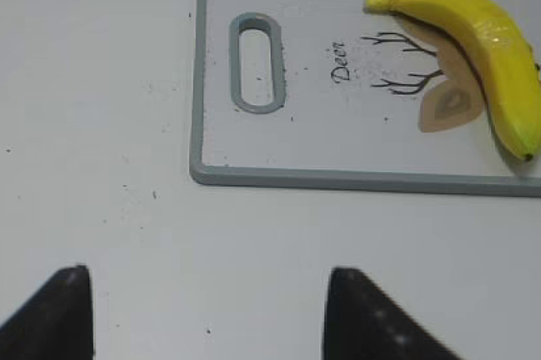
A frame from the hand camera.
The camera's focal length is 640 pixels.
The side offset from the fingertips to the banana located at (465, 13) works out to 19.6 cm right.
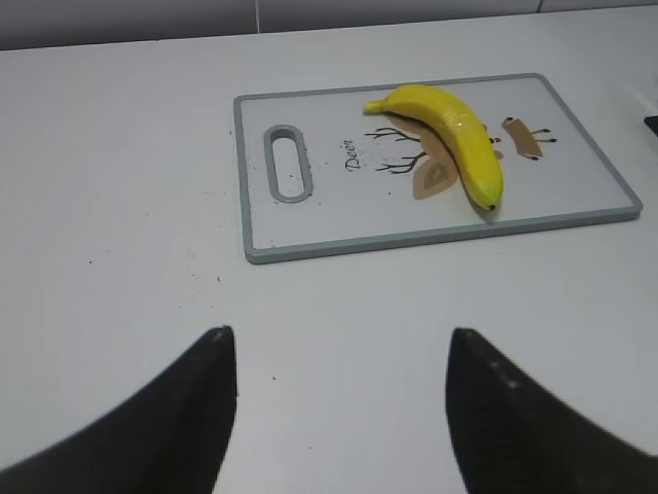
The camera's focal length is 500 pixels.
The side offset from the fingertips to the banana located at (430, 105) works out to 9.4 cm right.
